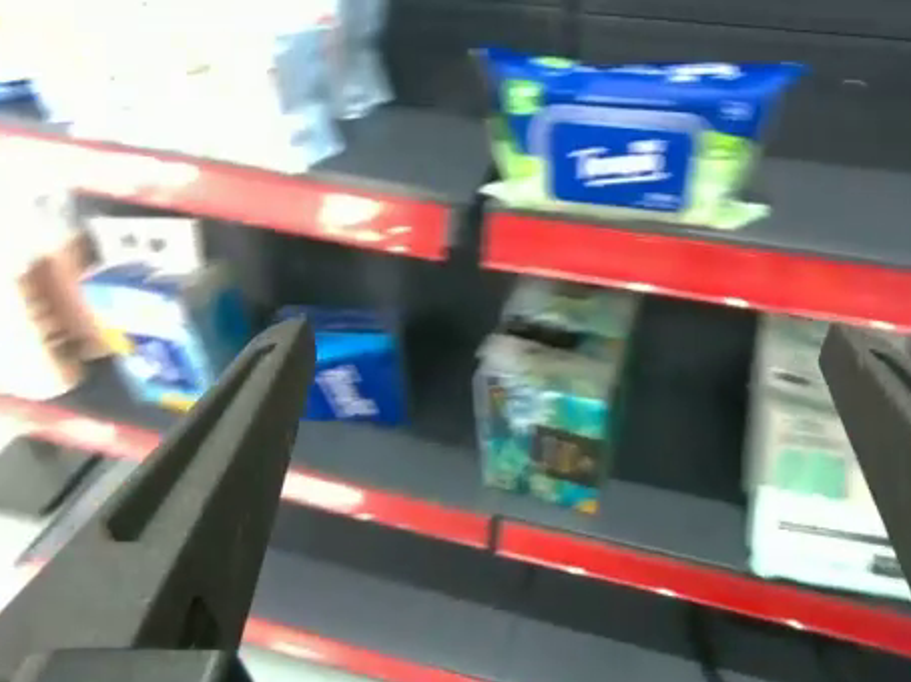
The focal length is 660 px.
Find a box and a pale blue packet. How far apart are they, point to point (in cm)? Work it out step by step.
Box: pixel (552, 354), depth ≈ 67.1 cm
Pale blue packet: pixel (625, 141), depth ≈ 43.1 cm
Difference in the image plane ≈ 13.8 cm
Depth difference = 67.1 - 43.1 = 24.0 cm
Total distance = sqrt(difference in the image plane^2 + depth difference^2) = sqrt(13.8^2 + 24.0^2) = 27.7 cm
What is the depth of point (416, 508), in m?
0.81
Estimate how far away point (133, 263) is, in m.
0.86
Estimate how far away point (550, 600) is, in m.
1.10
